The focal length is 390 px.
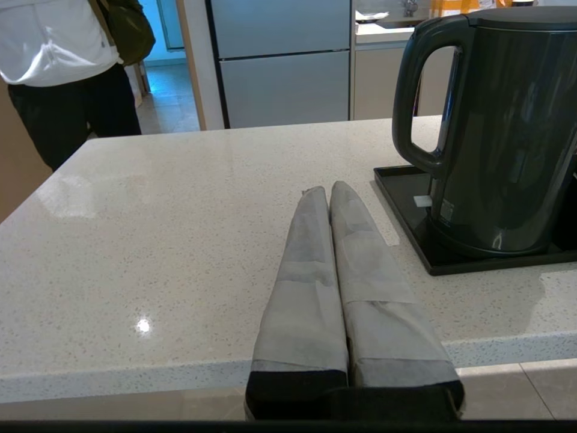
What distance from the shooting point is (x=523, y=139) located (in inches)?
14.22

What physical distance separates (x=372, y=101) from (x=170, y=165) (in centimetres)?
170.3

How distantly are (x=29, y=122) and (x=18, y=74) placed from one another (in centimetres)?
19.8

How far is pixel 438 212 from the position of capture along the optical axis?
1.487 feet

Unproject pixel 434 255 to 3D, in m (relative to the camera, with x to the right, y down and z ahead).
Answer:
(0.170, 0.045, 0.450)

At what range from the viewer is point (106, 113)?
5.222ft

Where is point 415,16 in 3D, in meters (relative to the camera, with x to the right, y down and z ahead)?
(0.819, -1.287, 2.507)

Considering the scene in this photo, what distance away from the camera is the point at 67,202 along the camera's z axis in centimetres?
61.5

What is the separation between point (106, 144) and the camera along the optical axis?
0.826 metres

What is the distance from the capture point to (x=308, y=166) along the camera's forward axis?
0.682m

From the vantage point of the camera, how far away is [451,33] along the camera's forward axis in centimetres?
36.2

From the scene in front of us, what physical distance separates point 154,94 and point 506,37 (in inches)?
209.97

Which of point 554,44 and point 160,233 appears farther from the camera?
point 160,233

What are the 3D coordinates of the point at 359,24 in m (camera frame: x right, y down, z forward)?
(0.419, -1.115, 2.276)

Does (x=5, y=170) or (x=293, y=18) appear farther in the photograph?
(x=5, y=170)

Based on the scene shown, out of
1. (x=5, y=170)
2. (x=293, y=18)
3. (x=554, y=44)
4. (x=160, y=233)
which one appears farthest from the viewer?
(x=5, y=170)

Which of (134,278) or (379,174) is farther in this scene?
(379,174)

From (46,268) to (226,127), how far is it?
180.5 cm

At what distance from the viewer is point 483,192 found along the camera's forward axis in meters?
0.402

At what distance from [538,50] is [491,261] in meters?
0.216

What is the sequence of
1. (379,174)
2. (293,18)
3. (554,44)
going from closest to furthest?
(554,44)
(379,174)
(293,18)

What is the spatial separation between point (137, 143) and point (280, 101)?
1376 mm

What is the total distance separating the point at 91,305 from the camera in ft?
1.380
